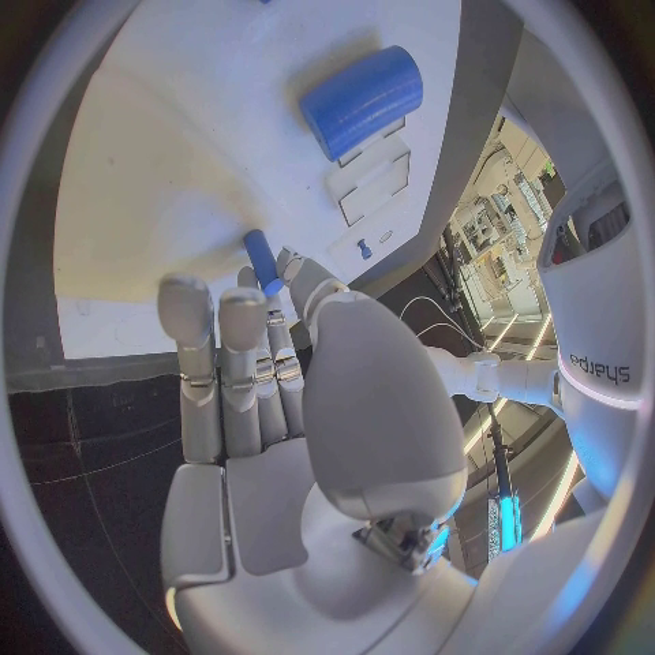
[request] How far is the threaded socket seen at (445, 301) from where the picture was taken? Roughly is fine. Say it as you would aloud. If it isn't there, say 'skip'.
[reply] skip
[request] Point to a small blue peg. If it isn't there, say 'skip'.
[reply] (262, 261)
